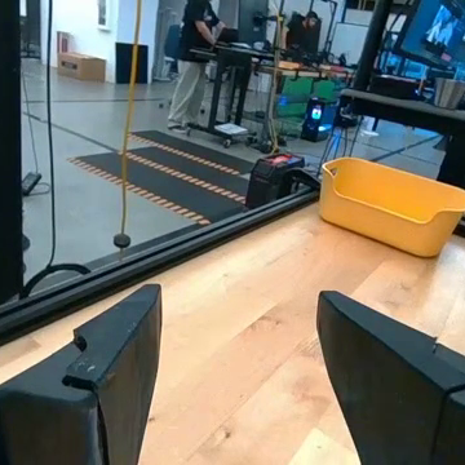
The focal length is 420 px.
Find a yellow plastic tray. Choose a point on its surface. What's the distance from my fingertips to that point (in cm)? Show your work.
Where the fingertips would meet: pixel (251, 310), depth ≈ 11.0 cm
Yellow plastic tray: pixel (388, 213), depth ≈ 57.5 cm
Ahead = object depth − fingertip depth = 57.5 − 11.0 = 46.5 cm
Right of the fingertips ≈ 23.2 cm
Down from the fingertips ≈ -5.1 cm
Total distance = √(ahead² + right² + down²) = √(46.5² + 23.2² + (-5.1)²) = 52.2 cm
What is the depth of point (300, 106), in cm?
464.1
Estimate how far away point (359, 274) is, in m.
0.505
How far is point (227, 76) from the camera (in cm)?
446.7
